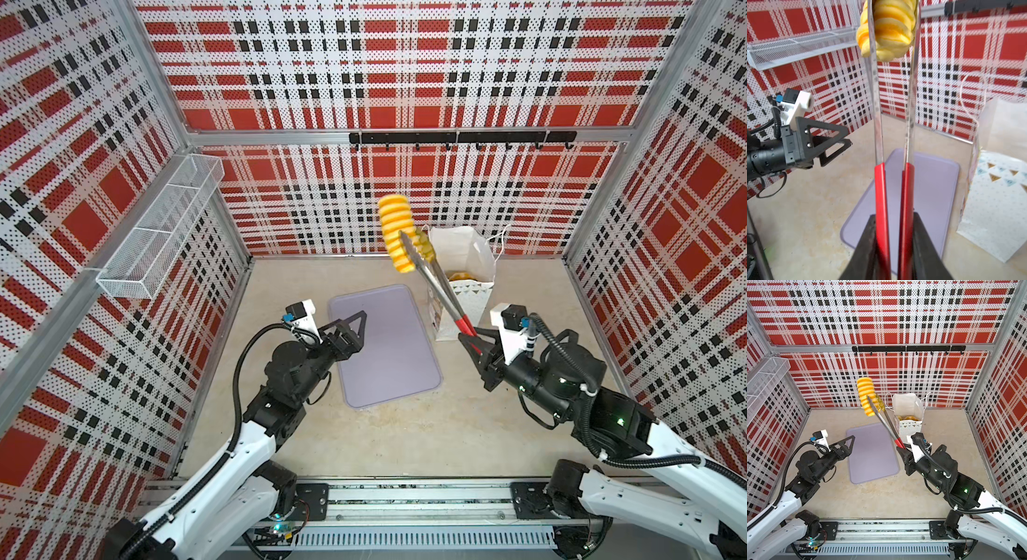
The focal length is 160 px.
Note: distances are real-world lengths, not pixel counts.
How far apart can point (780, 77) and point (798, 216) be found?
0.47 metres

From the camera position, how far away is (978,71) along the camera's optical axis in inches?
21.23

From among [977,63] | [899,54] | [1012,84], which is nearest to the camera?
[899,54]

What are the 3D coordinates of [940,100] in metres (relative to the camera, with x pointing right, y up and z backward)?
(0.246, 0.170, -0.705)

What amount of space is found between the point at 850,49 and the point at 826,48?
163 mm

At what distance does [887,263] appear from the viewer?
2.67 inches

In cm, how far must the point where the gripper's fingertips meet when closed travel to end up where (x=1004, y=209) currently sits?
27.8

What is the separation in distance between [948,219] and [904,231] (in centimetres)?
42.3

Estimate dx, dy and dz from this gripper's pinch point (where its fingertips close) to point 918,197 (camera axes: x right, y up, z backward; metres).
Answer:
(0.098, -0.121, -0.396)

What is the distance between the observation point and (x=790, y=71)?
2.052ft

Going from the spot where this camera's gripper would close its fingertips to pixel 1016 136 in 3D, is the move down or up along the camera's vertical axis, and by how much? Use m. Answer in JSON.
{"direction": "up", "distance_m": 0.055}

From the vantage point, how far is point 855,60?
2.666 ft

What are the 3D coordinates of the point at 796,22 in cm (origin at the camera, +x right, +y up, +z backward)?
(-33.6, 40.8, -58.8)

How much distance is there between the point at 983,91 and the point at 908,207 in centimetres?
63.3

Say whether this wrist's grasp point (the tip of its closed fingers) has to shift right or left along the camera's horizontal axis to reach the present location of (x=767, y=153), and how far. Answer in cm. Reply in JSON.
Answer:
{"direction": "left", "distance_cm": 19.7}

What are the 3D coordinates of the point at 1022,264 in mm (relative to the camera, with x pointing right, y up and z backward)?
(295, -254, -330)

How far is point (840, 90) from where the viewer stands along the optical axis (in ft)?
2.63

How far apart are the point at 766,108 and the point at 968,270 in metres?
0.78

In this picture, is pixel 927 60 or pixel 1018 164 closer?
pixel 1018 164

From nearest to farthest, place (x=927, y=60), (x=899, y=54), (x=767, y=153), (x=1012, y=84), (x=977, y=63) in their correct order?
(x=899, y=54) → (x=767, y=153) → (x=1012, y=84) → (x=977, y=63) → (x=927, y=60)

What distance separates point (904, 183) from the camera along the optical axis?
0.250ft

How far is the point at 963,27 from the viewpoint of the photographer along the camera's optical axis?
49.8 centimetres

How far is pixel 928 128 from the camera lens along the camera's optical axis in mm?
801

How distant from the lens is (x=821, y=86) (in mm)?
729

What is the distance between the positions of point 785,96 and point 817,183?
390mm

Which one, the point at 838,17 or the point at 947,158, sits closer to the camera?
the point at 947,158

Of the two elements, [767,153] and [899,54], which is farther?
[767,153]
